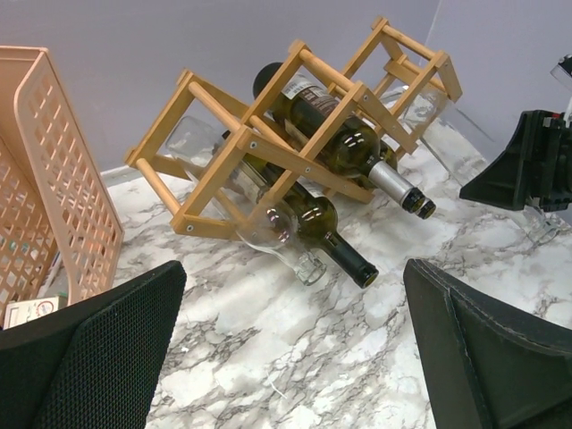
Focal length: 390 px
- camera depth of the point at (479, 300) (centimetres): 9.5
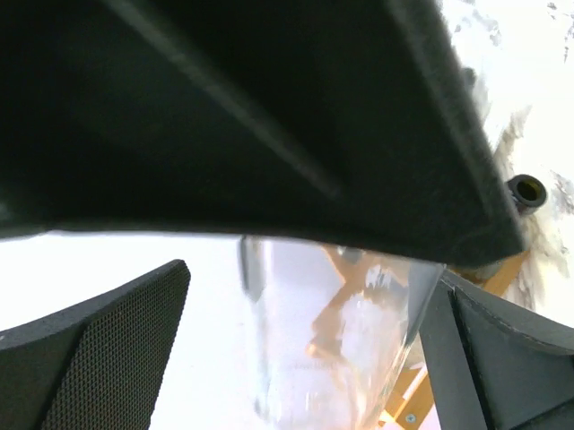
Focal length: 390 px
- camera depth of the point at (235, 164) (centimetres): 5.9
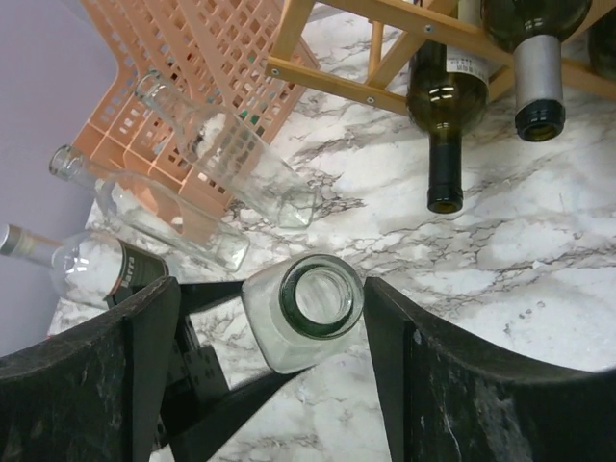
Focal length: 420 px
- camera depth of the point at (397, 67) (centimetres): 40.6
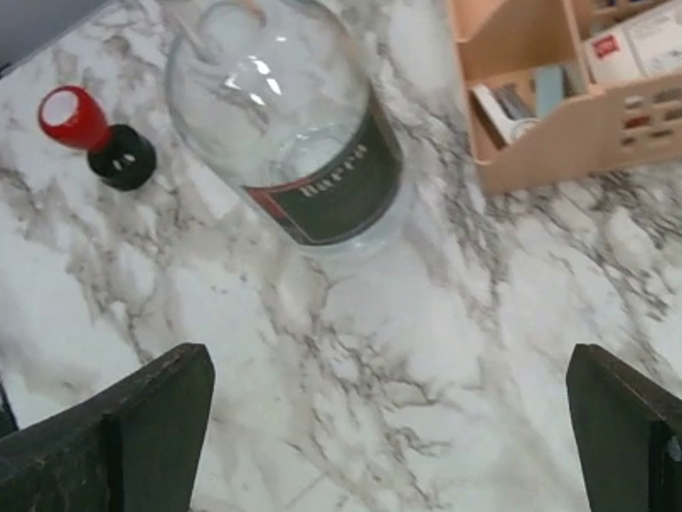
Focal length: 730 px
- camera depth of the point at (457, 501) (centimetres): 38.0
